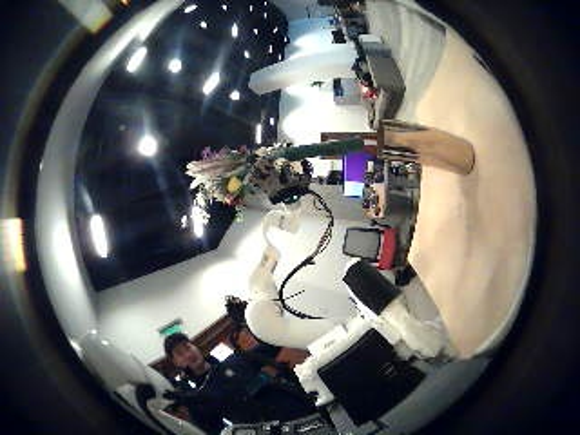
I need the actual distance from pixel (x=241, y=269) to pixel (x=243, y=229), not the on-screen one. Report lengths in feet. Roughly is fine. 4
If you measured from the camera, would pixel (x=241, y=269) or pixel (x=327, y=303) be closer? pixel (x=327, y=303)
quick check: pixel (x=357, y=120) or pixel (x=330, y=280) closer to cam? pixel (x=330, y=280)
